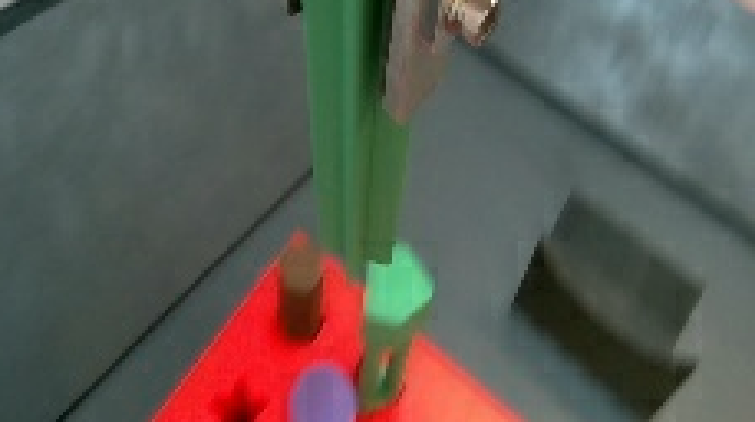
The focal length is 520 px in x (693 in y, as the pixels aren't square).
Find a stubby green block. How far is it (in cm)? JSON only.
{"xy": [400, 295], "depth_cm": 28.7}
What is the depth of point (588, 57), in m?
0.593
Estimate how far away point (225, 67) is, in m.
0.479
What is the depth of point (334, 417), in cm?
25.1
